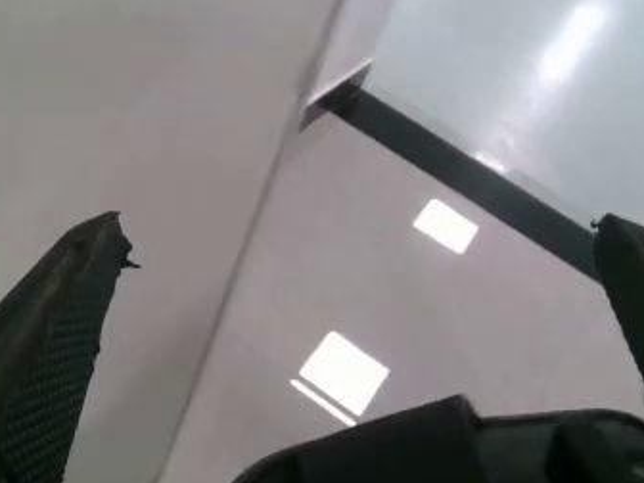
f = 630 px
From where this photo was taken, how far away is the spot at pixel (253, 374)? 1037 mm.
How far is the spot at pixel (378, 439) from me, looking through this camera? It's roughly 262 mm from the lens.
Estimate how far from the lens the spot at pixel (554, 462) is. Looks like 274 mm.
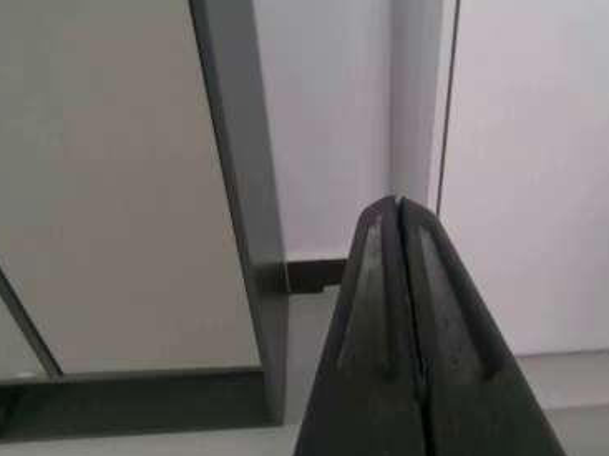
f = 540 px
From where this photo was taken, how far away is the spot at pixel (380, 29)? 685 mm.
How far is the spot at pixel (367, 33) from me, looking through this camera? It's roughly 688 mm from the lens.
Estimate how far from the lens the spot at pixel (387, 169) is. Looks like 808 mm.
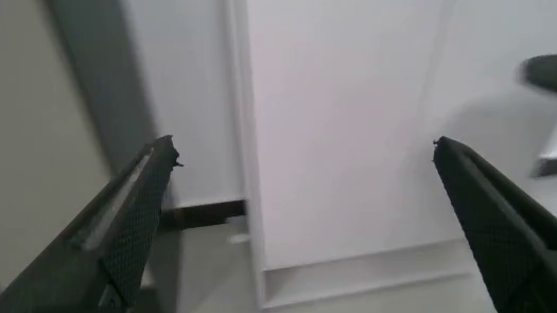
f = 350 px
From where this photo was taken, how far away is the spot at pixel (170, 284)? 717 mm.
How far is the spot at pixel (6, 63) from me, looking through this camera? It's roughly 362 mm from the lens.
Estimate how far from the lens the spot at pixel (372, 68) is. Looks like 440 mm.
